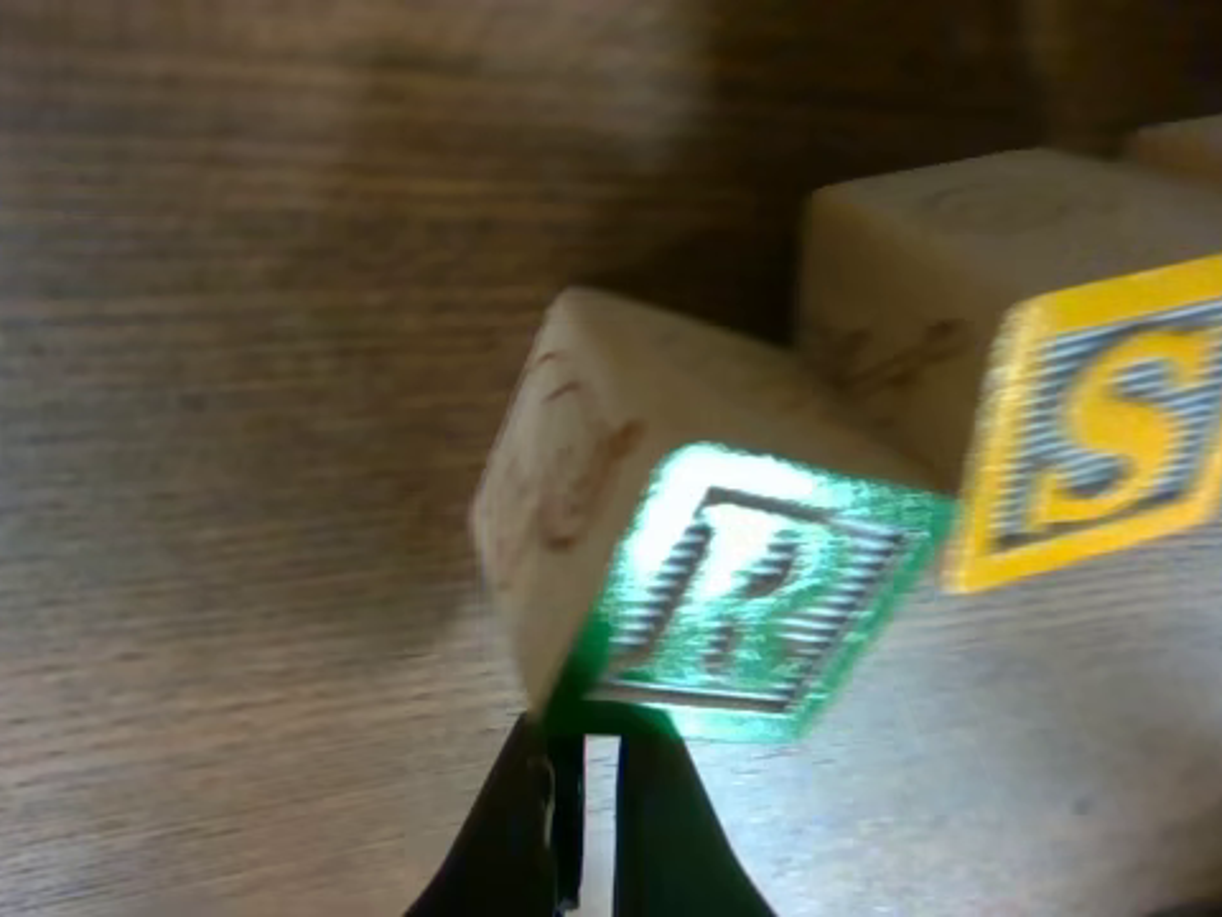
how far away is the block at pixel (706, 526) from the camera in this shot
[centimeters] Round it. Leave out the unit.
6

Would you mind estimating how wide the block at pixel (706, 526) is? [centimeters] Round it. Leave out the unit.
4

